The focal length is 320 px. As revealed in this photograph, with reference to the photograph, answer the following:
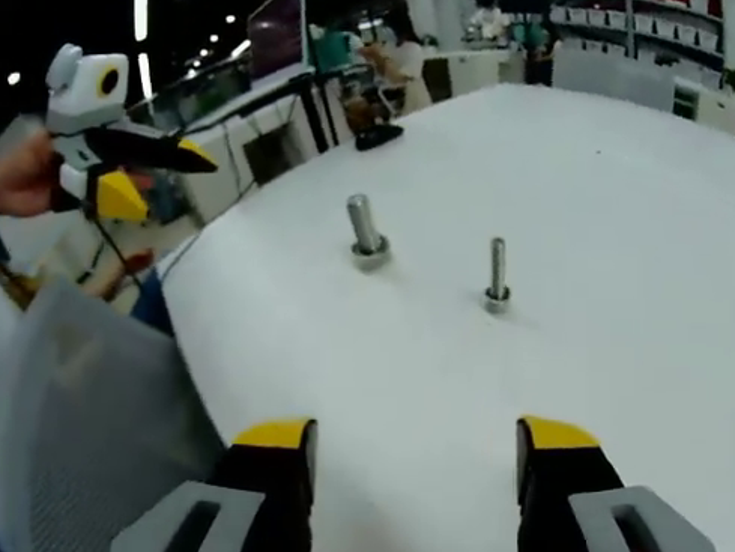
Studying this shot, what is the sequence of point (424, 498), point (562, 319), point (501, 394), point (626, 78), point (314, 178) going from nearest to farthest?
point (424, 498) → point (501, 394) → point (562, 319) → point (314, 178) → point (626, 78)

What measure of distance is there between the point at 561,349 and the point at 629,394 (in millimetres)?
59

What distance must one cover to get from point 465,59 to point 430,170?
307.3 centimetres

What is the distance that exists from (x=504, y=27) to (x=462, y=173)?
4092 millimetres

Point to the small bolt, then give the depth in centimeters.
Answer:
(498, 277), 20.8 centimeters

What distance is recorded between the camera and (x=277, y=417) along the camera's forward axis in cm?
20.5

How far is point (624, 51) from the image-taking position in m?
2.379

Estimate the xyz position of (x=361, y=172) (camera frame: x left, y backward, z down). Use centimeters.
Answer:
(1.2, -49.7, -16.7)

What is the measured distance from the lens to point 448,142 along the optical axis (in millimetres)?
519

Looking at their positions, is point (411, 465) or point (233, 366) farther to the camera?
point (233, 366)

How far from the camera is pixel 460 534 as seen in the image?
119 millimetres

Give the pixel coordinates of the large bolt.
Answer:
[361,230]

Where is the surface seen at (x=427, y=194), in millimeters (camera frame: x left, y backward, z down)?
(-73, -384, -102)

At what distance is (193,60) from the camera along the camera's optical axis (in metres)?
3.533

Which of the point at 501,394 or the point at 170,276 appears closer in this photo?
the point at 501,394

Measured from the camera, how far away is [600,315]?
7.47 inches

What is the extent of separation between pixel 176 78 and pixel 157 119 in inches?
27.20

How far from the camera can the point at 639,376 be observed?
0.473 ft

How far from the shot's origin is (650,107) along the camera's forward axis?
582 mm
